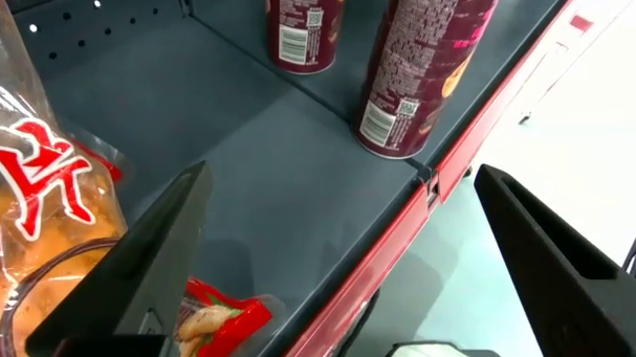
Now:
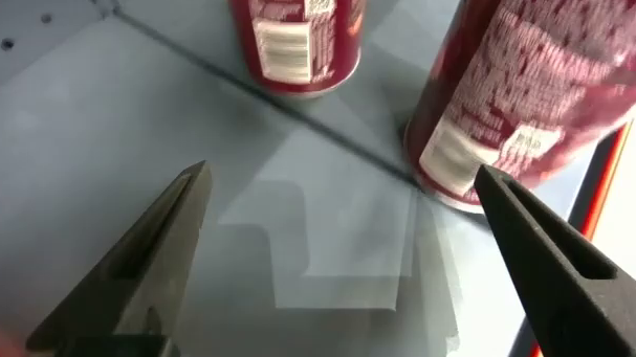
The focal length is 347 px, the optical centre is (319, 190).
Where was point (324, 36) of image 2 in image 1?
[314, 39]
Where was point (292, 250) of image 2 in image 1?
[283, 146]
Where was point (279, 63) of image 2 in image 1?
[288, 51]
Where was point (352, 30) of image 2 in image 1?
[330, 40]
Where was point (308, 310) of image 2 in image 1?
[287, 173]
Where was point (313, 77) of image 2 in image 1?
[306, 63]
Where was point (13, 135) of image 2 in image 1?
[126, 71]
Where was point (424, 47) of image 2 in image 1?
hidden
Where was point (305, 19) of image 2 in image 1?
[306, 27]
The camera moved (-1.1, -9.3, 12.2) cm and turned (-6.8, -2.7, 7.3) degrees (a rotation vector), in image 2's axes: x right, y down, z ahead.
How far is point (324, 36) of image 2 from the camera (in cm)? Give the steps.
In image 1: (314, 39)
Lens distortion: small
With the camera's turn undone = (314, 39) rotated by (6.8, 2.7, -7.3) degrees = (307, -12)
Parallax in y = -12 - 36 = -48 px
Pixels from centre = -12 - 190 = -202 px
Depth = (focal length × move down - pixels from centre × move ahead) / parallax = (347 × (-9.3) - (-202) × 12.2) / (-48) = (-3227.1 - (-2464.4)) / (-48) = -762.7 / (-48) = 15.9 cm
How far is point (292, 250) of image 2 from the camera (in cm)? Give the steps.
In image 1: (283, 146)
Lens distortion: small
With the camera's turn undone = (283, 146) rotated by (6.8, 2.7, -7.3) degrees = (291, 108)
Parallax in y = 108 - 250 = -142 px
Pixels from centre = 108 - 190 = -82 px
Depth = (focal length × move down - pixels from centre × move ahead) / parallax = (347 × (-9.3) - (-82) × 12.2) / (-142) = (-3227.1 - (-1000.4)) / (-142) = -2226.7 / (-142) = 15.7 cm
